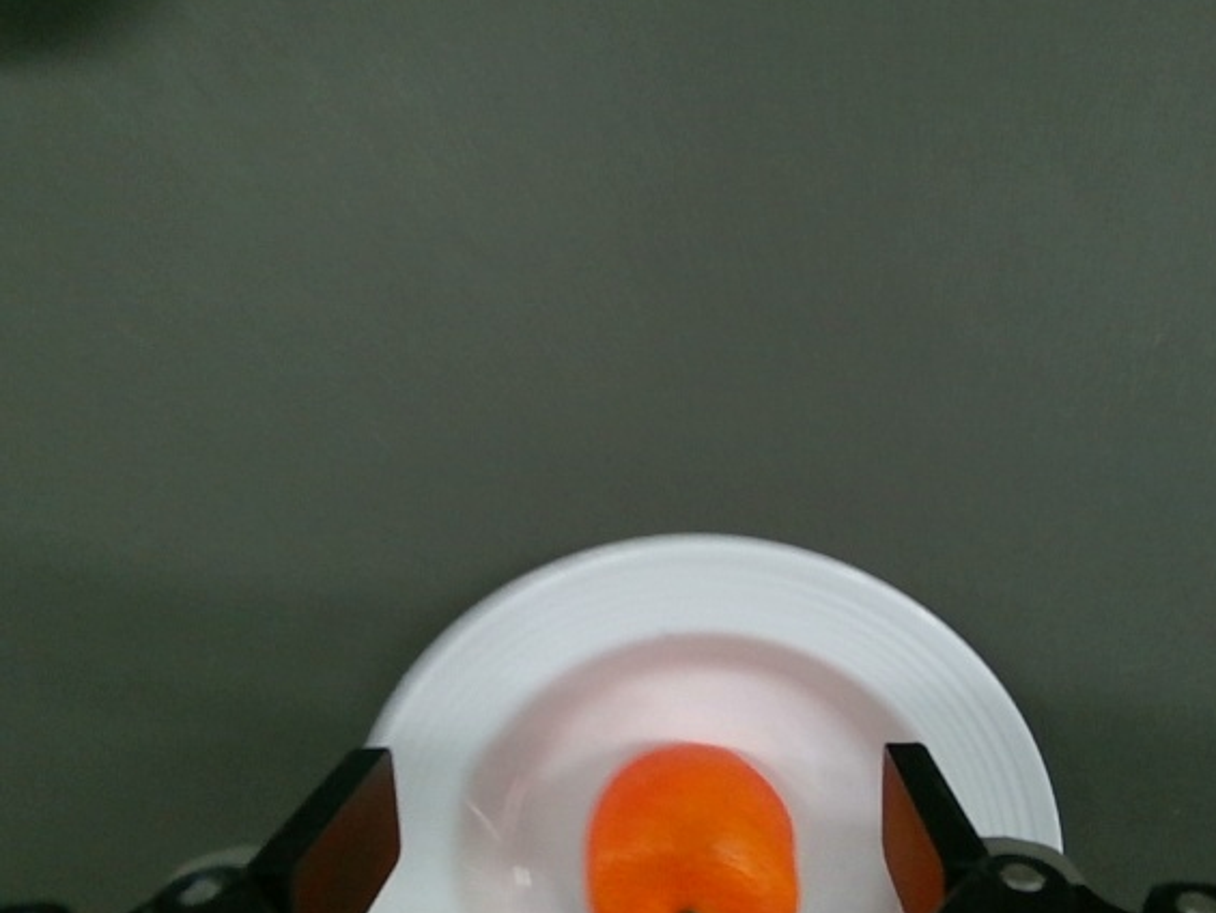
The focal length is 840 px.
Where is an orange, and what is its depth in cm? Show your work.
Location: (691, 832)
Edge pixels: (588, 867), (795, 867)
Span in the image = 795 - 588 = 207 px
True span ≈ 6.0 cm
Depth = focal length · true span / span in the image = 840 · 6.0 / 207 = 24.3 cm
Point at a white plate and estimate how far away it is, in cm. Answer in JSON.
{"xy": [762, 649], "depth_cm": 25.4}
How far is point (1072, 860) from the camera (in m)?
0.285
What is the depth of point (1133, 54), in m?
0.258
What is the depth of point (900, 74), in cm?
26.1
